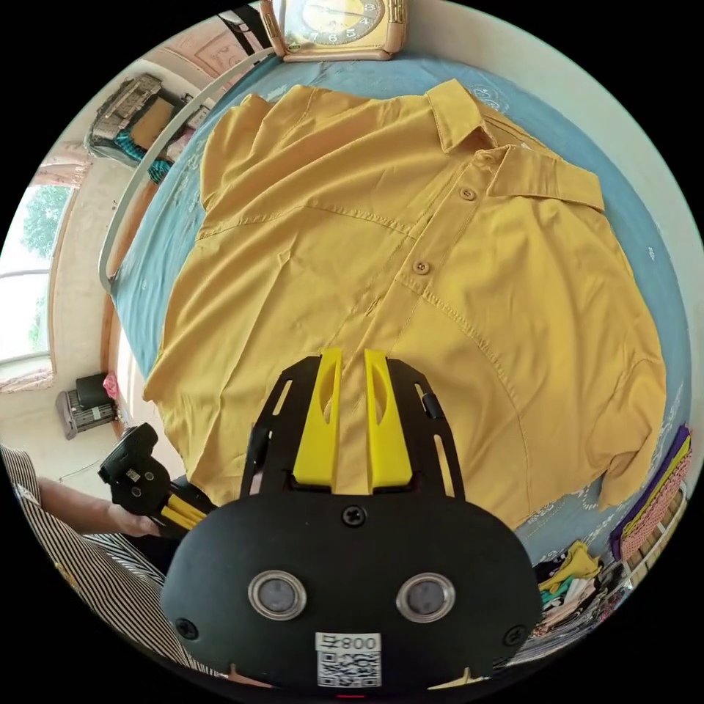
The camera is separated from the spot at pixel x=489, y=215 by 14.0 cm.
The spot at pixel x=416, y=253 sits 16.3 cm from the camera.
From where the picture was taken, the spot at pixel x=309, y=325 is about 19.6 cm away.
